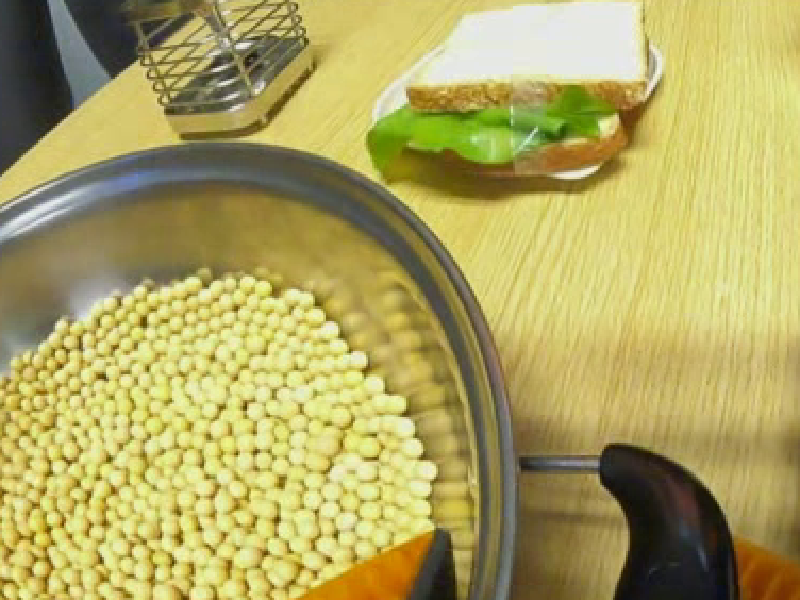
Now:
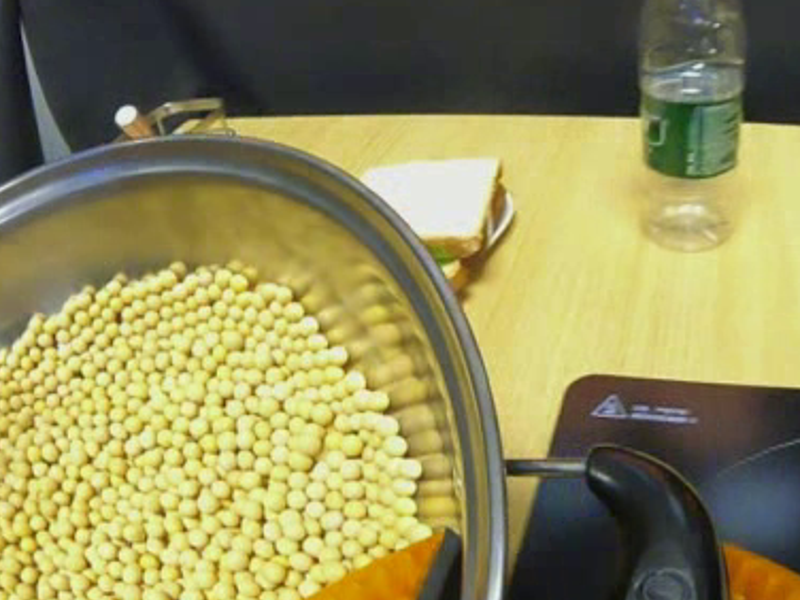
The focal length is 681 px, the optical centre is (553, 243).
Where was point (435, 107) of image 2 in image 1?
out of view
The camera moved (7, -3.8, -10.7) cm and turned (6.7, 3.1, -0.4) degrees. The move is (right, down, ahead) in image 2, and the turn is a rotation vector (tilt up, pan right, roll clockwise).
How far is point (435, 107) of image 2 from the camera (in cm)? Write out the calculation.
Match in image 1: out of view, so can't triangulate
Depth ≈ 71.2 cm
